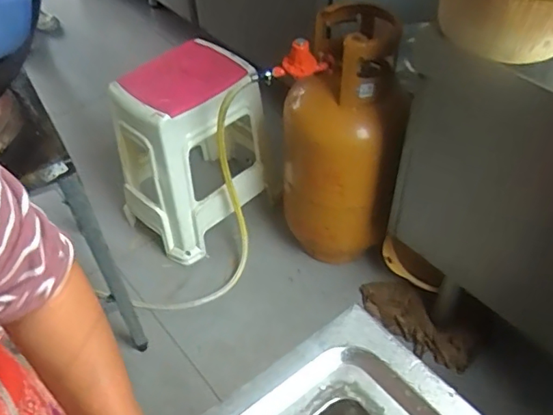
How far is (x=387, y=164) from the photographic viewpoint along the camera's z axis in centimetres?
125.7

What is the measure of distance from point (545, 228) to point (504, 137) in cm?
19.7

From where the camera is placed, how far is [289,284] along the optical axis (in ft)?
5.05

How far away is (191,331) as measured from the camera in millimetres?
1455

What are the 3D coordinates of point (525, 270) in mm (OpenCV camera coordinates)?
(516, 132, 1094)

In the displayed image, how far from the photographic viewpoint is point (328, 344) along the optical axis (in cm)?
52.1

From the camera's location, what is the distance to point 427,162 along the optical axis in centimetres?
118.6

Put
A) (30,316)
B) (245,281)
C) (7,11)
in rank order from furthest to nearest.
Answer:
(245,281)
(7,11)
(30,316)

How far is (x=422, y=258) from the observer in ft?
4.24

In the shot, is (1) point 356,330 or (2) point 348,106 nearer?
(1) point 356,330

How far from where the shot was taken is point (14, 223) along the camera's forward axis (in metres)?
0.35

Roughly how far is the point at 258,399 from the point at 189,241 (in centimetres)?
115.2

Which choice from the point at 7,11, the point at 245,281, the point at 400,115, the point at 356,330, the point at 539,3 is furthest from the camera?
the point at 245,281

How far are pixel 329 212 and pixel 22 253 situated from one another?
1083 mm

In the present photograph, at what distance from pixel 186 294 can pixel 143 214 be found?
0.27m

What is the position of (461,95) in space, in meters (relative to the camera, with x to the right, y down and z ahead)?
(0.346, -0.207, 1.022)

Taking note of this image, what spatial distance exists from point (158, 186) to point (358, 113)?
59.9 cm

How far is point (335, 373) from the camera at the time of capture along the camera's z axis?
0.51 m

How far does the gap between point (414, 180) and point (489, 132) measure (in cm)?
23.6

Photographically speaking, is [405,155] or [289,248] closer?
[405,155]

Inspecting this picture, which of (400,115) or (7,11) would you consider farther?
(400,115)

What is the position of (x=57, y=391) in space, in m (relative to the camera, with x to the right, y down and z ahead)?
(-0.166, 0.140, 0.397)

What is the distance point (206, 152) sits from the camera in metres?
1.95
